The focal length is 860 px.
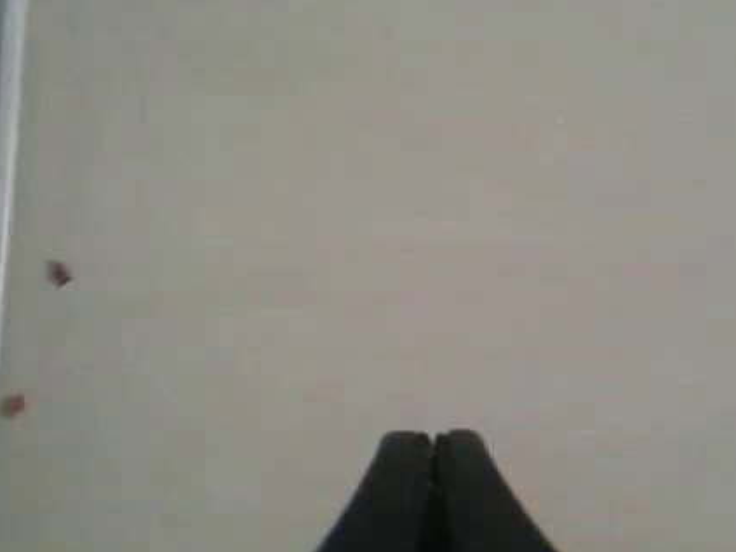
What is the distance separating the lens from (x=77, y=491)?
0.964 ft

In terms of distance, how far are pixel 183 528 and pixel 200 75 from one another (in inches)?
5.87

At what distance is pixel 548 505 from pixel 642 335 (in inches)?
2.33

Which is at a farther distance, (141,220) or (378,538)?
(141,220)

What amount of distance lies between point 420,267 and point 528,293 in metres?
0.035

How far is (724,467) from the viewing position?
0.249 metres

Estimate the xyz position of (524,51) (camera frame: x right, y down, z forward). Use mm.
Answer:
(50, -72, 269)

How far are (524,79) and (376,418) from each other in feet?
0.386

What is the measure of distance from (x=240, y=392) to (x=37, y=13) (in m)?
0.150

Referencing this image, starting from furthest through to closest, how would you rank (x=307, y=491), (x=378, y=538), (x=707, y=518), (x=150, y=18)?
(x=150, y=18), (x=307, y=491), (x=707, y=518), (x=378, y=538)

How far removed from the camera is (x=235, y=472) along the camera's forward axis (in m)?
0.282

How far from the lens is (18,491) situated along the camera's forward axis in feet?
0.979

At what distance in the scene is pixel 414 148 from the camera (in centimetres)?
27.5

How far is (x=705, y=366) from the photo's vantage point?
0.252 meters

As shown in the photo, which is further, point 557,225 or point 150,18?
point 150,18

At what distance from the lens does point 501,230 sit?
0.877ft

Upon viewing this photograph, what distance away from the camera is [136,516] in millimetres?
289

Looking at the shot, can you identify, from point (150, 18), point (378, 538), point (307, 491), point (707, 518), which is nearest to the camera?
point (378, 538)

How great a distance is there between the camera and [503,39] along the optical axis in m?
0.271

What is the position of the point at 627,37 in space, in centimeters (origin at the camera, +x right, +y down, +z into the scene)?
(8.1, -7.5, 26.3)

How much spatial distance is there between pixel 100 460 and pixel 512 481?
0.445 ft

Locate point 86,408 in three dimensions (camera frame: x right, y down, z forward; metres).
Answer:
(-0.093, 0.044, 0.295)

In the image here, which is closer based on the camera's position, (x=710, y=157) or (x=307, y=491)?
(x=710, y=157)
